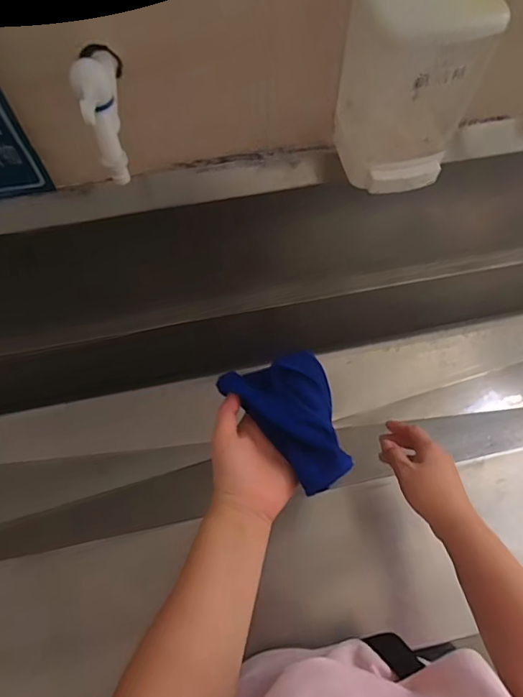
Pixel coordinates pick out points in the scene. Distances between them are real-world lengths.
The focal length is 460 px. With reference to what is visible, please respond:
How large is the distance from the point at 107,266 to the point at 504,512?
0.674 meters

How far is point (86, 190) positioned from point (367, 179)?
33.2cm

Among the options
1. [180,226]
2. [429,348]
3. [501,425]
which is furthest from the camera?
[429,348]

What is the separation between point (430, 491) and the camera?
45.9 centimetres

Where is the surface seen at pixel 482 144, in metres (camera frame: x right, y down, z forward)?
(0.312, -0.288, 0.658)

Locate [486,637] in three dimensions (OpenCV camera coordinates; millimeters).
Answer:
(193, 248, 401)

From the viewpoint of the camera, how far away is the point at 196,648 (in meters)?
0.354

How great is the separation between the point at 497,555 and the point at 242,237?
0.579 metres

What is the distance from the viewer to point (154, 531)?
3.161 ft

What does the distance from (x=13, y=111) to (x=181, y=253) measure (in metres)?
0.356

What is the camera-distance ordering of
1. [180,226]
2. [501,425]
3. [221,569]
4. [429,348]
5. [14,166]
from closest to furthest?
[221,569]
[14,166]
[180,226]
[501,425]
[429,348]

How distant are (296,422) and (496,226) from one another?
0.694 m

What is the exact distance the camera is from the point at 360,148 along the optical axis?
51.3 cm

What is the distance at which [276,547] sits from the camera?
2.407 feet

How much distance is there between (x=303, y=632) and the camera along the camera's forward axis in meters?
0.678

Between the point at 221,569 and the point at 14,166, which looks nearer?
the point at 221,569

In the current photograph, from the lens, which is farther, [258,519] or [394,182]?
[394,182]

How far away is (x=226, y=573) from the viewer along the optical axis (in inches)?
15.36

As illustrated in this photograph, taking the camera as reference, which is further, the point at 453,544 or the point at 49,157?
the point at 49,157

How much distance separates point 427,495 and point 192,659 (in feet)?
0.849

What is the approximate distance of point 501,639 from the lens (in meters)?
0.383

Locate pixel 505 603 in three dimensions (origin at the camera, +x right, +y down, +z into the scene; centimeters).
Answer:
(20.5, 21.4, 39.0)

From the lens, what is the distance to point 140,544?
3.132 ft
